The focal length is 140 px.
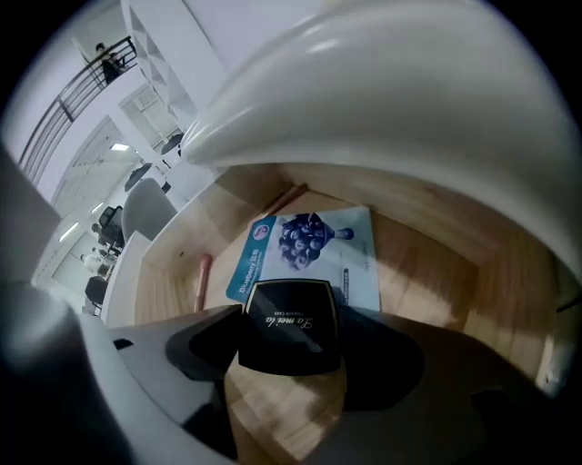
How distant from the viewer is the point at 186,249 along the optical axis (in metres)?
0.18

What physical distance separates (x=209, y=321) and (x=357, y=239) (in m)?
0.14

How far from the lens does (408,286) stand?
0.297 feet

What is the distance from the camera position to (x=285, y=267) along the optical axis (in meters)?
0.14

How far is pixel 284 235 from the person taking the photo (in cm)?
16.7

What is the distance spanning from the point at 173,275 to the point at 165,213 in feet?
0.98

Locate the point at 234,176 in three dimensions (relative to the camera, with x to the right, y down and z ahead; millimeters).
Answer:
(-78, -87, 183)

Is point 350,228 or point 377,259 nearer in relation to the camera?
point 377,259

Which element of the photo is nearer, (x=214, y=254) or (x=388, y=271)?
(x=388, y=271)

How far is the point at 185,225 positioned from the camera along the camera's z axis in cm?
16.8

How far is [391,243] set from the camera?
117mm

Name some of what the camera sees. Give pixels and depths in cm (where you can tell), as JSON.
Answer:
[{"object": "black compact", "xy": [288, 323], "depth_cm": 9.0}, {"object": "open drawer", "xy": [427, 273]}]

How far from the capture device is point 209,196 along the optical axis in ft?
0.57

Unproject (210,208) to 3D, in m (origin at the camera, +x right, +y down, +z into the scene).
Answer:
(-0.112, -0.041, 0.182)

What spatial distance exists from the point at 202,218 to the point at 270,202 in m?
0.11

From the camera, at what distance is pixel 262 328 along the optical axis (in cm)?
9.1

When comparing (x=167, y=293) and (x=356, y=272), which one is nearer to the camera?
(x=356, y=272)
